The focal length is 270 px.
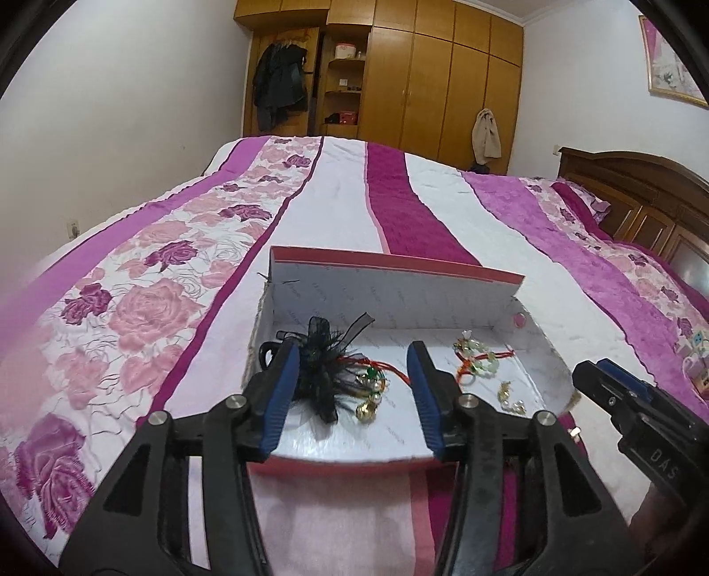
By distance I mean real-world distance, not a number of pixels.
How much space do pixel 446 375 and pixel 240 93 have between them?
10.897 ft

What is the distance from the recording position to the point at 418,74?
73.93 inches

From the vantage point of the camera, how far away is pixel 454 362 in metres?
0.249

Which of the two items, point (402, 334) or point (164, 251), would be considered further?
point (164, 251)

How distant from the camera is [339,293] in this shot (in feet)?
0.835

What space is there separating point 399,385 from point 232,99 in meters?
3.095

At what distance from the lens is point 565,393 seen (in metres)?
0.176

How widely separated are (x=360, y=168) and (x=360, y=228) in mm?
598

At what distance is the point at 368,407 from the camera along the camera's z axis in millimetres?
193

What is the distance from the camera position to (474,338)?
0.282 meters

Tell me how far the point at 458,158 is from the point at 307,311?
2.595m

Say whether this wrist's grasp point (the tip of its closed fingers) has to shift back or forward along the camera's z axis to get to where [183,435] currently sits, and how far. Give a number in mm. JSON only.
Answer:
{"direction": "back", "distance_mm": 70}

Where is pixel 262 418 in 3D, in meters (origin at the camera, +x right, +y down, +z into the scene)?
(-0.025, 0.040, 0.070)

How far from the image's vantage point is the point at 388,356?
0.247 meters

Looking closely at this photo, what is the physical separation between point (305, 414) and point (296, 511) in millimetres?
76

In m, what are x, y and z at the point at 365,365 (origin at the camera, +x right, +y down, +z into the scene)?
(0.014, 0.072, 0.231)

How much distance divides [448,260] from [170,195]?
2.493 ft

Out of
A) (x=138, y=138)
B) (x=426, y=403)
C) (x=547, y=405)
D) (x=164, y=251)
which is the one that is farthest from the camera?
(x=138, y=138)

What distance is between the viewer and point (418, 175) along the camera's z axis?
1.043 m

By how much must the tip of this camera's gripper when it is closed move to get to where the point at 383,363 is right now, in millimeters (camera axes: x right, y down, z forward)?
(30, 37, 101)

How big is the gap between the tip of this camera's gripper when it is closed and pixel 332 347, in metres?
0.070

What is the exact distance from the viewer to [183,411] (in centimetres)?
16.2

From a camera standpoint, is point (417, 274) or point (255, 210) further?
point (255, 210)

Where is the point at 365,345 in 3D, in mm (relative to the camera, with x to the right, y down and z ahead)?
(15, 61, 256)

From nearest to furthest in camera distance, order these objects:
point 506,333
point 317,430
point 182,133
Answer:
point 317,430 < point 506,333 < point 182,133

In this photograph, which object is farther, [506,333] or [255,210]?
[255,210]

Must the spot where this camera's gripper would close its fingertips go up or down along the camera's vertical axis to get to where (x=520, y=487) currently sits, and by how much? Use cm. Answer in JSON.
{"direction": "down", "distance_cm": 2.5}
